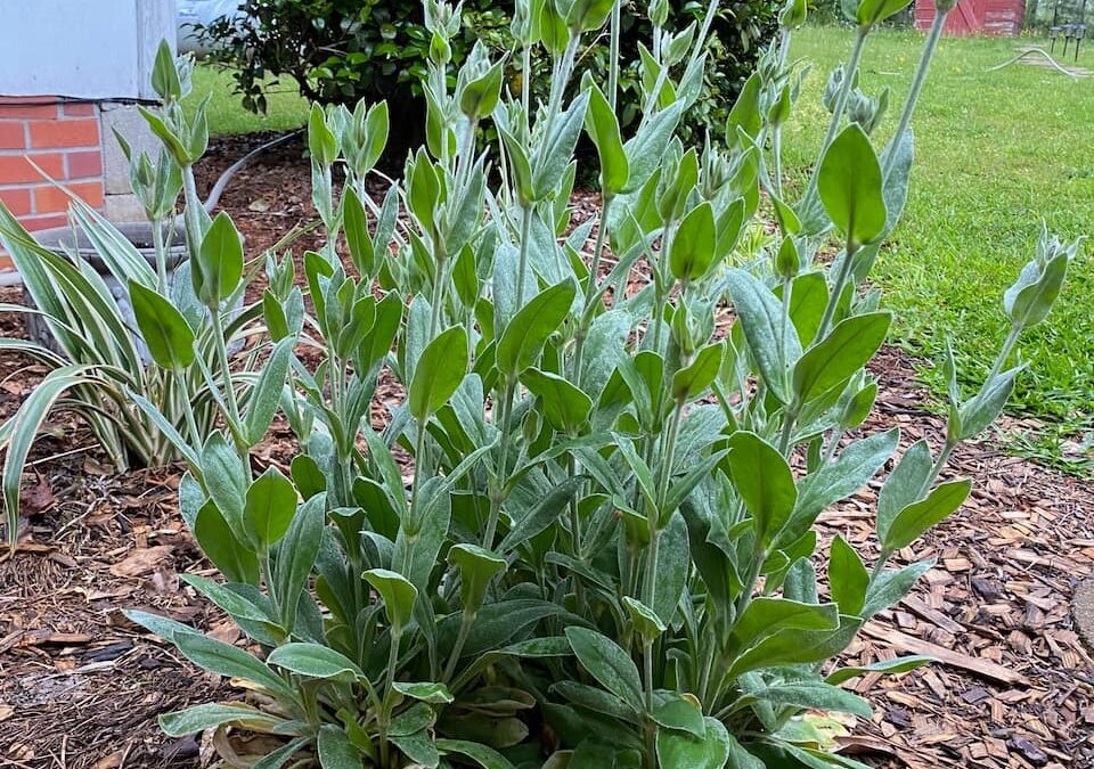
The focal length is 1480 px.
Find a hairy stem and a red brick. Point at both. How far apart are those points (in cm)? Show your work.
Hairy stem: at (915, 90), depth ≈ 158.5 cm
Red brick: at (64, 133), depth ≈ 347.2 cm
Offset across the image ≈ 155.1 cm
Depth offset = 347.2 - 158.5 = 188.7 cm
Straight-line distance = √(offset across the image² + depth offset²) = √(155.1² + 188.7²) = 244.3 cm
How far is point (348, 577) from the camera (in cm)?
186.6
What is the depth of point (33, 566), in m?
2.314
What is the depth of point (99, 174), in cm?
360.4
